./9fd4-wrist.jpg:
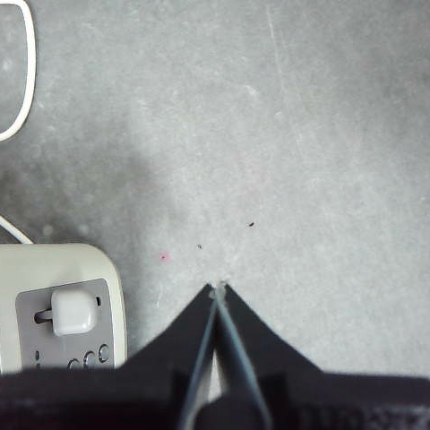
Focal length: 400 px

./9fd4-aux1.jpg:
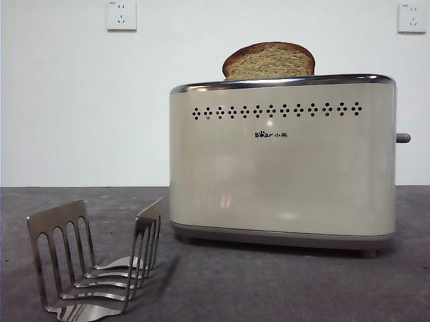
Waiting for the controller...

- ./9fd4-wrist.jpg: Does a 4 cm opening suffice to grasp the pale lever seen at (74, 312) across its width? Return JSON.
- {"answer": true}
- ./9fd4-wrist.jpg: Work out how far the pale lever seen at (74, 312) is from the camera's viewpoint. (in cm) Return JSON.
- {"answer_cm": 25.4}
